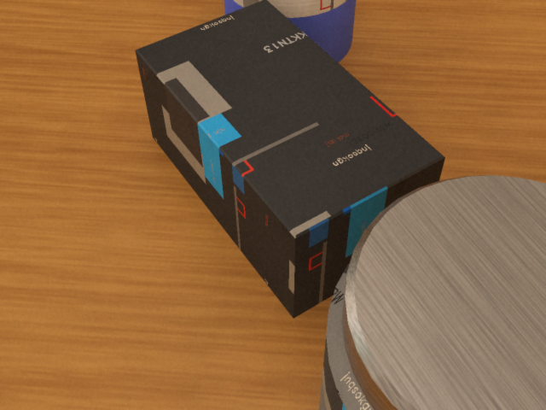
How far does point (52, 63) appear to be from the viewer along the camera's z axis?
15.96 inches

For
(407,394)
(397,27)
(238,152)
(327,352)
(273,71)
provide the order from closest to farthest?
1. (407,394)
2. (327,352)
3. (238,152)
4. (273,71)
5. (397,27)

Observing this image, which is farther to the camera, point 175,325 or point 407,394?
point 175,325

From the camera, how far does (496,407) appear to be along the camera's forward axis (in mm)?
140

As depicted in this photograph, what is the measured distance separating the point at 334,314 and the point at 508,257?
44 millimetres

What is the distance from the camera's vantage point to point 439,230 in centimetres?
16.9

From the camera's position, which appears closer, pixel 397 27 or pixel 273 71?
pixel 273 71

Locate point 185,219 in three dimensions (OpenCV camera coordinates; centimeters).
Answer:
(-4.2, 0.7, 33.0)

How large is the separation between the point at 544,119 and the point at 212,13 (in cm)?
20.8

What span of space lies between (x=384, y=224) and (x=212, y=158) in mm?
135

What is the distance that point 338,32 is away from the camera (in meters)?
0.385

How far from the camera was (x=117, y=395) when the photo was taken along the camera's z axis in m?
0.274

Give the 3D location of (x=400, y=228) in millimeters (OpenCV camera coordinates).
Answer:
(31, 6, 170)

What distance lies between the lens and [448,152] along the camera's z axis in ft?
1.168

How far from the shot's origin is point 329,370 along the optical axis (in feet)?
0.556

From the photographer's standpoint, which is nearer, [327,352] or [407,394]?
[407,394]

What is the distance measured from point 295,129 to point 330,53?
0.400 ft

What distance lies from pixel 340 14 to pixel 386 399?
10.77 inches

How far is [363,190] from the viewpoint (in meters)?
0.264

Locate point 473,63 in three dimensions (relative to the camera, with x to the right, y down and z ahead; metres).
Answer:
(0.116, -0.082, 0.401)

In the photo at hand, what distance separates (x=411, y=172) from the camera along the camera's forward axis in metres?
0.269

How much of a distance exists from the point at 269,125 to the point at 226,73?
0.039 m

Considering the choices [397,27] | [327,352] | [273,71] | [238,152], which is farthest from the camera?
[397,27]
